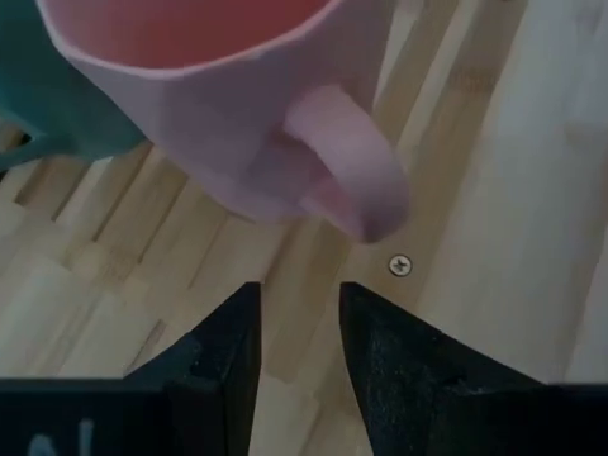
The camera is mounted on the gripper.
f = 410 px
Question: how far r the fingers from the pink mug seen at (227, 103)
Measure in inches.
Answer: 2 inches

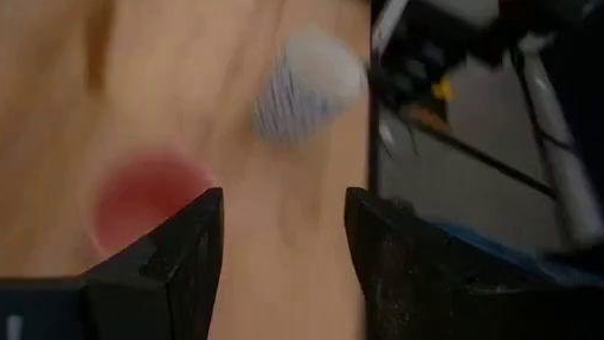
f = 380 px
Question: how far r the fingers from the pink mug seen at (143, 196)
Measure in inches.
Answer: 7 inches

